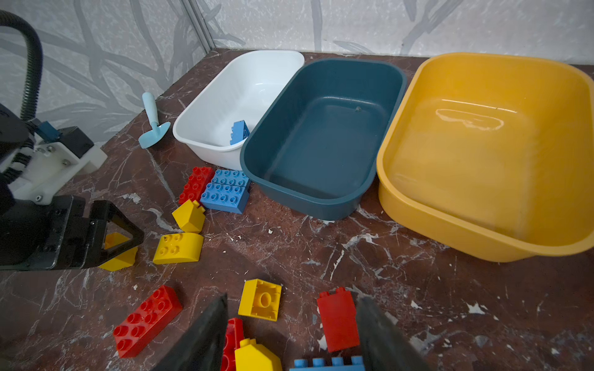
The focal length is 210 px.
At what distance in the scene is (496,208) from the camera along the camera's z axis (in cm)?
22.9

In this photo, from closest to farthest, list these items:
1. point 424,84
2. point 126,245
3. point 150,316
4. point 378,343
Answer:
point 378,343 → point 150,316 → point 126,245 → point 424,84

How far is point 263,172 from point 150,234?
19.2 centimetres

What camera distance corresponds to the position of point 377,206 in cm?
26.3

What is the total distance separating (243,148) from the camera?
0.270m

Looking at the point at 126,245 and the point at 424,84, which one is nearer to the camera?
the point at 126,245

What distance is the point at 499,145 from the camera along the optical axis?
267 mm

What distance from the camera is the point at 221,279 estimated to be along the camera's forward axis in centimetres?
25.5

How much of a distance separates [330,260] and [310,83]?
274mm

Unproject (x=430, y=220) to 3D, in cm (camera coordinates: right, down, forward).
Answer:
(12.9, 2.9, 19.1)

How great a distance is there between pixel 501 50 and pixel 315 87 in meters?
0.344

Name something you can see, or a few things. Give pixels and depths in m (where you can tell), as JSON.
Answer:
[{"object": "red brick", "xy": [337, 321], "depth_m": 0.180}, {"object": "yellow brick", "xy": [260, 300], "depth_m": 0.211}, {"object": "blue brick", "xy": [329, 368]}]

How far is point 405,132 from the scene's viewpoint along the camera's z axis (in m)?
0.293

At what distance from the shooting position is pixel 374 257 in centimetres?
23.1

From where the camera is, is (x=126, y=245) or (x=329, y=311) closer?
(x=329, y=311)

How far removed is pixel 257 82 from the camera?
46.3cm

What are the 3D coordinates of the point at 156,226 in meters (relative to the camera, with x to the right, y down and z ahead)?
(-0.205, 0.058, 0.323)

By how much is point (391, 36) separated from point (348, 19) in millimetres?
99
